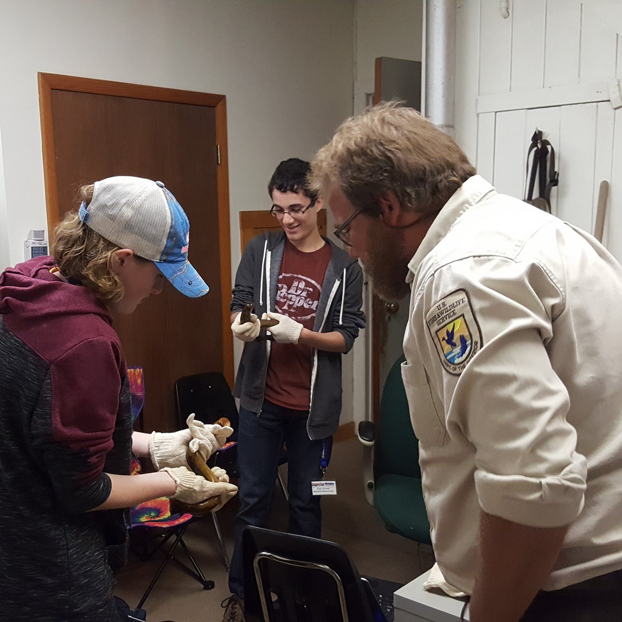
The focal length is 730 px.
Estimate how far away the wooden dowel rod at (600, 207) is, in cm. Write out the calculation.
Opposite edges: (605, 180), (597, 240)
True span ≈ 21.3 cm
Span in the image = √((605 - 597)² + (240 - 180)²) = 61 px
Depth = focal length · true span / span in the image = 730 · 21.3 / 61 = 254.9 cm
